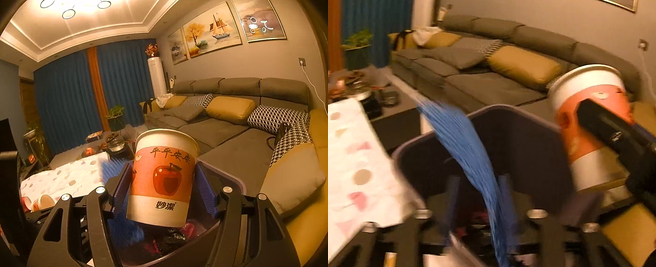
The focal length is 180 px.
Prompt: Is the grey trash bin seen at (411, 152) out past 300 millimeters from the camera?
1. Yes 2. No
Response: 2. No

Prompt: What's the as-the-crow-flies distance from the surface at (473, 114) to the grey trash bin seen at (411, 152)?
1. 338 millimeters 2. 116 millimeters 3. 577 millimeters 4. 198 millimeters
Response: 2. 116 millimeters

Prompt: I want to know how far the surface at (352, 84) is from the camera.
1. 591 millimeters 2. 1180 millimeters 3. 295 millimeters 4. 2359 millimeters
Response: 1. 591 millimeters

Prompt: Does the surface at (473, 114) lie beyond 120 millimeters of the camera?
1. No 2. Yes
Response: 2. Yes

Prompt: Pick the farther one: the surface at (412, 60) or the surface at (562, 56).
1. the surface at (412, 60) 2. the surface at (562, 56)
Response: 1. the surface at (412, 60)

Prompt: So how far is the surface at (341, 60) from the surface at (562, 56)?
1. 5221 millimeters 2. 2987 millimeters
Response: 2. 2987 millimeters

